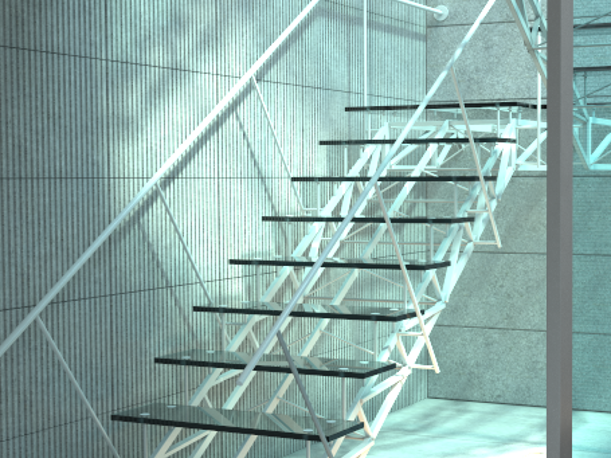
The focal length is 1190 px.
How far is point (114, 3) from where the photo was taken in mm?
4207

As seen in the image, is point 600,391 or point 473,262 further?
point 473,262

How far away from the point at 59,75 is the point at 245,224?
120cm

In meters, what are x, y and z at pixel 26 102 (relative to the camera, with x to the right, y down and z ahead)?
(-0.87, -0.39, 3.84)

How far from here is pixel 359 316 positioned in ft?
13.4

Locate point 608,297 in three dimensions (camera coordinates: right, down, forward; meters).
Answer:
(0.68, 0.15, 2.60)

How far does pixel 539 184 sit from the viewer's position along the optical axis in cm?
611

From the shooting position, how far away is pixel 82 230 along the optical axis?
408cm

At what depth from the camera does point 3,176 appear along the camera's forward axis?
3.76 m

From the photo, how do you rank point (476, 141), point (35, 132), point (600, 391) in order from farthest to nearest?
point (476, 141) → point (35, 132) → point (600, 391)

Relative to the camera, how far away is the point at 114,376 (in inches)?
166

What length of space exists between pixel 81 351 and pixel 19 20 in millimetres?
1097

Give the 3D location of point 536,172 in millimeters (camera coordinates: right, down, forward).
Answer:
(1201, -294, 6114)

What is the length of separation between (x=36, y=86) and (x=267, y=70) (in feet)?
4.50

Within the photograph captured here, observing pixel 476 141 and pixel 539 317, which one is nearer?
pixel 476 141

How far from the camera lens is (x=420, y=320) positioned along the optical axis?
4.13m

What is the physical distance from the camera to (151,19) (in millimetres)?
4370

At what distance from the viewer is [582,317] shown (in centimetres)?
243

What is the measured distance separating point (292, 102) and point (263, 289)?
2.72ft

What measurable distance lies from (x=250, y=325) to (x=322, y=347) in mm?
989

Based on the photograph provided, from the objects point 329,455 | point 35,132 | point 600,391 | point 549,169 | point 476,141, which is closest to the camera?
point 549,169

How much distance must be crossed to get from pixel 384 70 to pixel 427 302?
1.76 m

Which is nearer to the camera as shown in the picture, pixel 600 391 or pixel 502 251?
pixel 600 391
